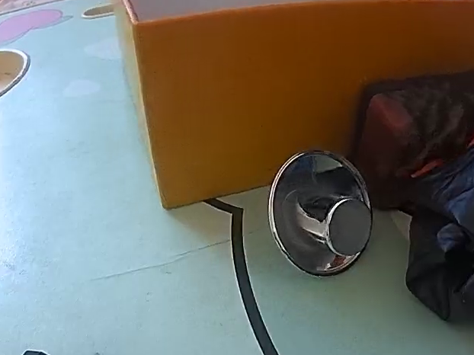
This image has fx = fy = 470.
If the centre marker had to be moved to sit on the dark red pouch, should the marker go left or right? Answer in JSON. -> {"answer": "right"}
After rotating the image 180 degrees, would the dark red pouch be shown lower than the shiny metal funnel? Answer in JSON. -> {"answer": "yes"}
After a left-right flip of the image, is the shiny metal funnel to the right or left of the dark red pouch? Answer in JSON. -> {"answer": "right"}
